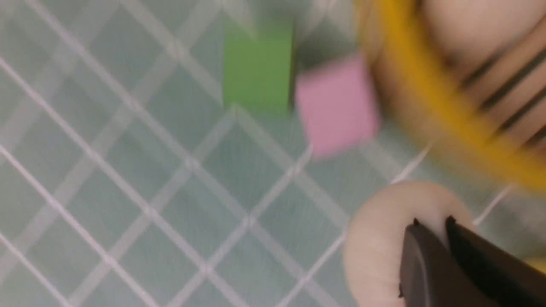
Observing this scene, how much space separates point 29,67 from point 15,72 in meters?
0.010

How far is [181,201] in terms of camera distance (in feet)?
0.829

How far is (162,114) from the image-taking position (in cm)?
25.1

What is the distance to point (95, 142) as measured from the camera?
258 mm

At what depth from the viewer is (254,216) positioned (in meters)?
0.248

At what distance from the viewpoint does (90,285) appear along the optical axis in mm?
262

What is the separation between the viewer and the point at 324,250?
0.242m

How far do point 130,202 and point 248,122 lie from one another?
0.095 m

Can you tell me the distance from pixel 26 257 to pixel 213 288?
0.136 metres

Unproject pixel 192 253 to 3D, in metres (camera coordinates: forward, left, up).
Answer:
(0.253, 0.058, -0.061)

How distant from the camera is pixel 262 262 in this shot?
24.9 cm

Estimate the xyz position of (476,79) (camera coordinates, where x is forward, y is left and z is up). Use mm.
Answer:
(214, -107, 45)

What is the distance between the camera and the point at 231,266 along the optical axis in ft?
0.824

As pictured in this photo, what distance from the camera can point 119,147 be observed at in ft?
0.839

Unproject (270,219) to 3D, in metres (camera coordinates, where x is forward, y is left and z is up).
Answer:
(0.246, 0.007, -0.038)

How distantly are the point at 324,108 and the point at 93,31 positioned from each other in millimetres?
169

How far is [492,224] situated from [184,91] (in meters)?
0.207

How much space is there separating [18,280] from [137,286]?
90mm
